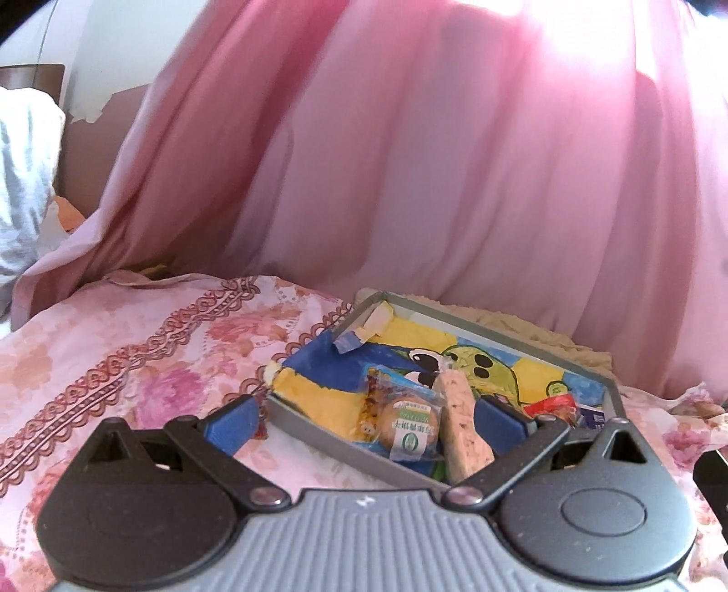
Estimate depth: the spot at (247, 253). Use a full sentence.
The spot at (247, 253) appears at a camera distance of 21.4 in.
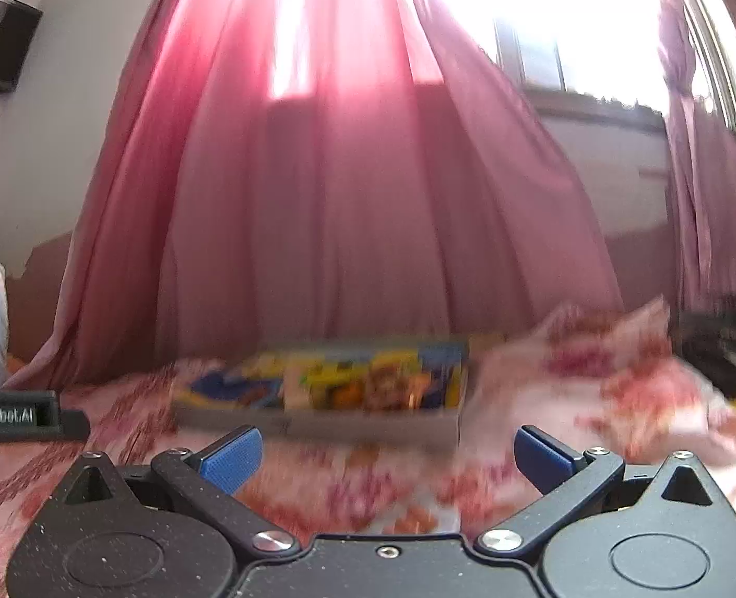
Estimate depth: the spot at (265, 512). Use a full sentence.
The spot at (265, 512) appears at a camera distance of 12.9 in.
